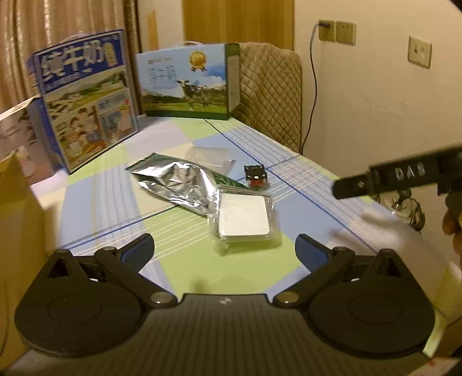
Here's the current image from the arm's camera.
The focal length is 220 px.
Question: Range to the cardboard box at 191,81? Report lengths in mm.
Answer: Somewhere near 514mm.

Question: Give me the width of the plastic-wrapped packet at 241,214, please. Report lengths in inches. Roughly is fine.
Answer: Around 3in across.

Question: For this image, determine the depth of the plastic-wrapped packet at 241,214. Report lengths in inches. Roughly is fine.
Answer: About 9in.

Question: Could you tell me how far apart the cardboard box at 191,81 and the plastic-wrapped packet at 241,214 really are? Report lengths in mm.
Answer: Close to 419mm.

